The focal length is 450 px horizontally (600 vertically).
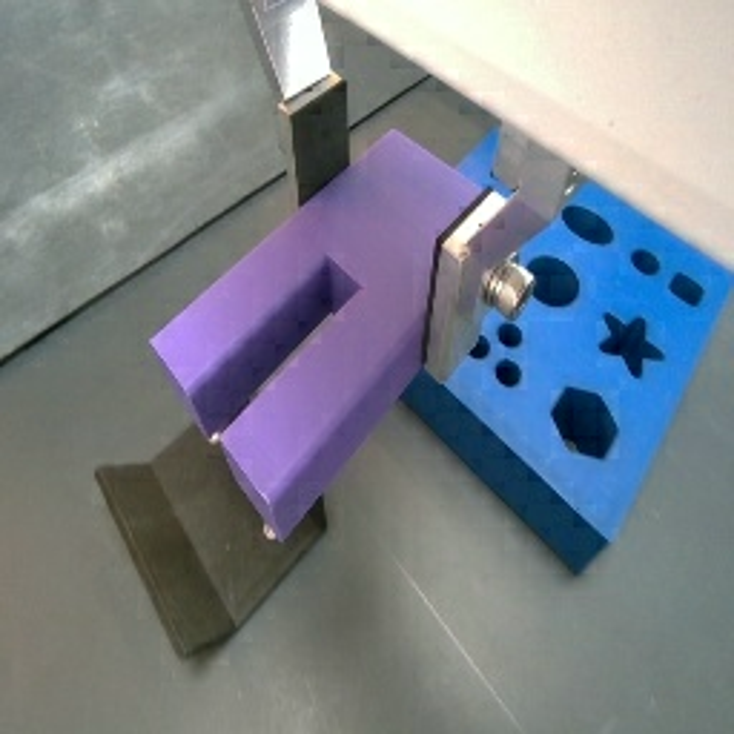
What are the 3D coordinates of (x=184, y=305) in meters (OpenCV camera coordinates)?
(-0.161, -0.043, 0.413)

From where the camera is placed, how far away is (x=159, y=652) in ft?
0.929

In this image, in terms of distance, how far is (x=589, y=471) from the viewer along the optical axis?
0.921ft

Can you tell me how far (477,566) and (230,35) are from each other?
45.0 cm

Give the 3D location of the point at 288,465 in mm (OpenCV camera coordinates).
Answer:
(-16, 17, 104)

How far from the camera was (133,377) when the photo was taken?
0.378 m

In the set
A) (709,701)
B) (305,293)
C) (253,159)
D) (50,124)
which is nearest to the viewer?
(305,293)

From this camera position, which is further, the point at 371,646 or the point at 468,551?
the point at 468,551

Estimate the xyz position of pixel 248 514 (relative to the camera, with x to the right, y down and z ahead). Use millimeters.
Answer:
(-78, 78, 316)

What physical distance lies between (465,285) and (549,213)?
22mm

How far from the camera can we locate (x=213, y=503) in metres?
0.320

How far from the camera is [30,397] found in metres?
0.370

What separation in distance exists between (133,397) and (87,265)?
11.5cm

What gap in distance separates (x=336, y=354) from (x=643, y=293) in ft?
1.069

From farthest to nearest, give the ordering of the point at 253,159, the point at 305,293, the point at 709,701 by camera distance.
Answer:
the point at 253,159, the point at 709,701, the point at 305,293

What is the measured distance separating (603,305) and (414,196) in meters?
0.261

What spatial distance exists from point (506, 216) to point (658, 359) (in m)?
0.286

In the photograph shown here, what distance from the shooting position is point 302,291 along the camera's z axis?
0.428 ft

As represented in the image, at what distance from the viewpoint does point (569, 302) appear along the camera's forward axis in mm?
370

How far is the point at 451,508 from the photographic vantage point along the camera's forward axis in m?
0.323

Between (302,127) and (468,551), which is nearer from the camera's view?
(302,127)

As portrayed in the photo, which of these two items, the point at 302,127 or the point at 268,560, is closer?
the point at 302,127

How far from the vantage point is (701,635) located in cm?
28.3
